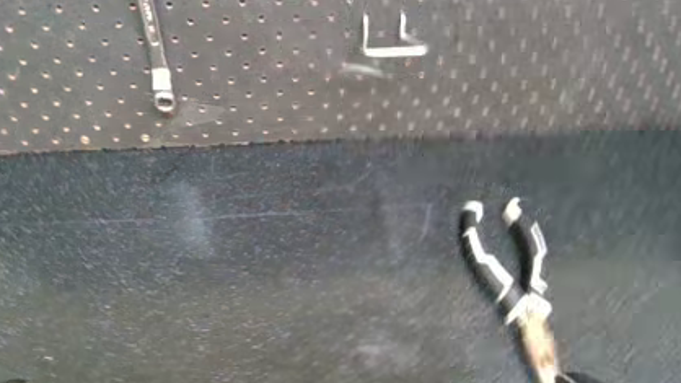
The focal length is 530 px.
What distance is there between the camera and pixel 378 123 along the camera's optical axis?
1.554 feet

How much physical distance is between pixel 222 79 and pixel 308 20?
3.24 inches

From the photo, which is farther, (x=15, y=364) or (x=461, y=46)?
(x=461, y=46)

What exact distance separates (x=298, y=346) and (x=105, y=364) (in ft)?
0.441

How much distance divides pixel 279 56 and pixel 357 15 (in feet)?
0.216

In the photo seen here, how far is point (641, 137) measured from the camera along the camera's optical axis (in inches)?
20.38

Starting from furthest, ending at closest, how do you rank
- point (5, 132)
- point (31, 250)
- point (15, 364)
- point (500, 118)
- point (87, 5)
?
point (500, 118), point (5, 132), point (31, 250), point (87, 5), point (15, 364)

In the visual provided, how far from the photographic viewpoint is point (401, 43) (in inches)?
16.58

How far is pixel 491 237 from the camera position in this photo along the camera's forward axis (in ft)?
1.433

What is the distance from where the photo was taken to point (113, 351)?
348 millimetres

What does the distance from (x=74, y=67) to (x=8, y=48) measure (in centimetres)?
4.6

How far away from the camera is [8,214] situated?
0.401 m

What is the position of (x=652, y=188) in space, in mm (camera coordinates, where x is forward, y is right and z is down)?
(483, 265, -2)

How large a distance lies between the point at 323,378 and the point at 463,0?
289mm

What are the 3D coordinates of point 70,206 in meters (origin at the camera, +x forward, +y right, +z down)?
(0.411, -0.221, 0.012)

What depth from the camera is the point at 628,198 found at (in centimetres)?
47.4

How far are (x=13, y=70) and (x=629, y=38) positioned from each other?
0.482 meters

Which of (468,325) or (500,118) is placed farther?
(500,118)

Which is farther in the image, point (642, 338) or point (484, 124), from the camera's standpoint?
point (484, 124)

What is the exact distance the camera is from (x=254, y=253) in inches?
15.93

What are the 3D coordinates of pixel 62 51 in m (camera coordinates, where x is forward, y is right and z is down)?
(0.378, -0.207, -0.105)

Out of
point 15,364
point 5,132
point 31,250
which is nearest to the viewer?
point 15,364

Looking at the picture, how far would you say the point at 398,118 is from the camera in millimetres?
472
